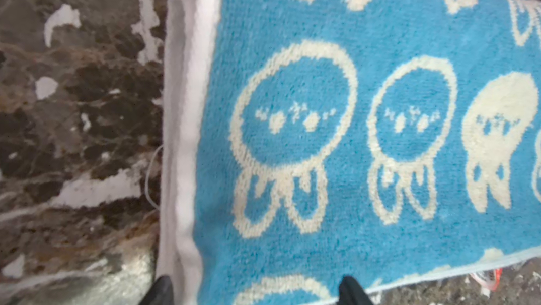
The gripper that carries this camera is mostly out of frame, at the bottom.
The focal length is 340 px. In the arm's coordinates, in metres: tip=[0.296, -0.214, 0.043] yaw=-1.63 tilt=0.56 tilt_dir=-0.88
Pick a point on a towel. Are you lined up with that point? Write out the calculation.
Towel: at (388, 104)
Spot straight below the gripper: (228, 267)
Error right in the image ≈ 0.065 m
Error up in the image ≈ 0.047 m
Image right, in the arm's axes = (cos(yaw), sin(yaw)) = (cos(-1.63), sin(-1.63)) = (-0.059, -0.998)
Image up, in the arm's axes = (-sin(yaw), cos(yaw)) = (0.998, -0.059)
Move = error right × image right + error up × image up = 0.065 × (-0.059, -0.998) + 0.047 × (0.998, -0.059) = (0.043, -0.068) m
Goal = tip + move = (0.296, -0.214) + (0.043, -0.068) = (0.339, -0.282) m
Distance to move = √(0.043² + (-0.068)²) = 0.080 m
Lined up (within 0.02 m)? 0.080 ≥ 0.02, so no
